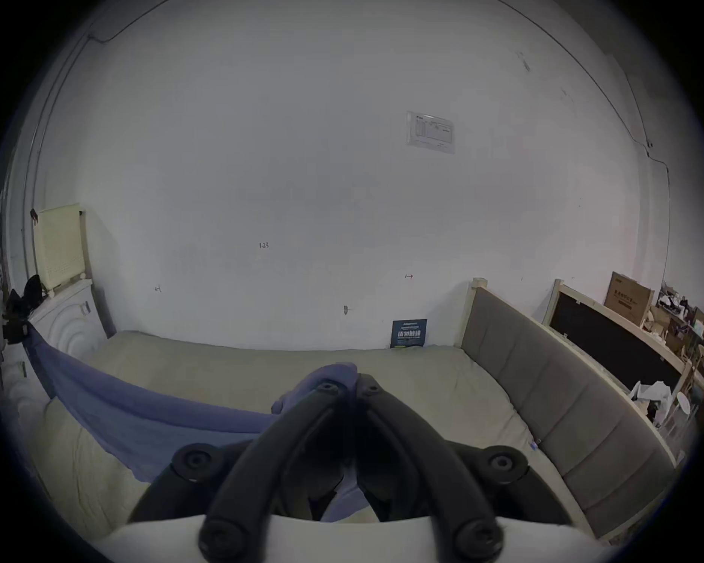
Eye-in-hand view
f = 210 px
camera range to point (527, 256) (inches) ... 37.3
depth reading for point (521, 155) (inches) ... 29.8
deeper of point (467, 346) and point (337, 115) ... point (467, 346)
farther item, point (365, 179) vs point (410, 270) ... point (410, 270)
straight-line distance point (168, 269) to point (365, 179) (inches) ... 38.6
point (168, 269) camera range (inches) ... 30.4
